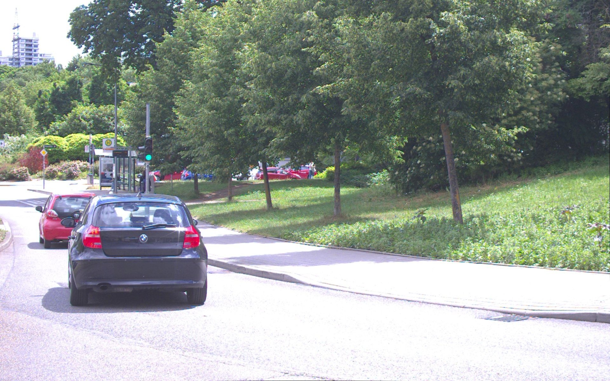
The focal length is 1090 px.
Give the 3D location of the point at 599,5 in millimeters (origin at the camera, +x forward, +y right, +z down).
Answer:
(36700, 9992, -6071)

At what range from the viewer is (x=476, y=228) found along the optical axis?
870 inches

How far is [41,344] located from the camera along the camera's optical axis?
10680mm

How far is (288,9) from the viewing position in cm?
3110

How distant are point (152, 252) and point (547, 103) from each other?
2504cm

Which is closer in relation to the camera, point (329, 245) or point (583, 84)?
point (329, 245)

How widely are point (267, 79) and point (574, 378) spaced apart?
30.0 meters

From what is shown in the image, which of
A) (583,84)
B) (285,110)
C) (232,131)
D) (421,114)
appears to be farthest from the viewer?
(232,131)

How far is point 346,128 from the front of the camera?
3118cm

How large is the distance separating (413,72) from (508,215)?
5017 millimetres

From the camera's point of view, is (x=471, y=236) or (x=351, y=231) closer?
(x=471, y=236)

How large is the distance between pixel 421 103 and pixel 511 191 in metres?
9.25

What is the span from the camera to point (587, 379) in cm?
856

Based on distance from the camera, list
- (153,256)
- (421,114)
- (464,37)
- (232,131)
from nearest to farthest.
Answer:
(153,256) < (464,37) < (421,114) < (232,131)

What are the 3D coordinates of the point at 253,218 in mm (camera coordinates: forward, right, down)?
(38415, -1743, 1114)

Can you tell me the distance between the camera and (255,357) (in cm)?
979

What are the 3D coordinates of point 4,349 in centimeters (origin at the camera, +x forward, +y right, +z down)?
(1035, -284, 154)

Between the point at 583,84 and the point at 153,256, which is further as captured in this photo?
the point at 583,84

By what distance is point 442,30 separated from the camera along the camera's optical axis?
873 inches

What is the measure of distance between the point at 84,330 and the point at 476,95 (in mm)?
12535

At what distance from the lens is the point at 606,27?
128 feet

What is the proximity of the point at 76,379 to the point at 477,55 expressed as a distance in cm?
1511

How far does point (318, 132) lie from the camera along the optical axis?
107 ft
